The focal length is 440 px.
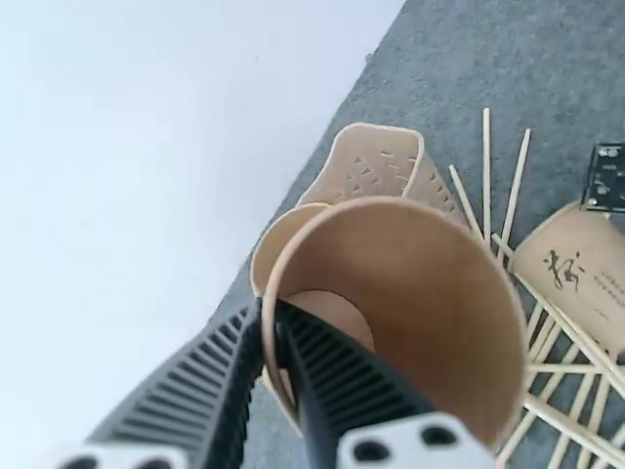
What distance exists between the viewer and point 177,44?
1.267 feet

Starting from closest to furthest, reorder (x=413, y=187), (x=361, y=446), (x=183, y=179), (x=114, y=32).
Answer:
(x=361, y=446) → (x=413, y=187) → (x=114, y=32) → (x=183, y=179)

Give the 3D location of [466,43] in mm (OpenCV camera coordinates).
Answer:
(165, -182, 443)

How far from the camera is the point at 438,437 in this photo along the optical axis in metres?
0.077

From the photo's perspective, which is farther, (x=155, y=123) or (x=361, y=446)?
(x=155, y=123)

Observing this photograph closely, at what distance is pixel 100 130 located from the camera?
0.382 m

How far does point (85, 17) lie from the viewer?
33.3 centimetres

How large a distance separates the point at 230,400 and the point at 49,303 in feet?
1.373

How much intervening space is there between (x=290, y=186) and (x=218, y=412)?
1.493 ft

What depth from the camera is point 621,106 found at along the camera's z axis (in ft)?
1.173

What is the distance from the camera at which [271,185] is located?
51.9cm

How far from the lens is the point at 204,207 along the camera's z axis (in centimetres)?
48.4

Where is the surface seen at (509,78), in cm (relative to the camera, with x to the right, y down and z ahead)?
(19.1, -13.6, 40.9)

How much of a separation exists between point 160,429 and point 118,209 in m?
0.382

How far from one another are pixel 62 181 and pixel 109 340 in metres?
0.196

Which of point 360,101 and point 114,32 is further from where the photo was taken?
point 360,101

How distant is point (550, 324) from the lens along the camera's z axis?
320 mm
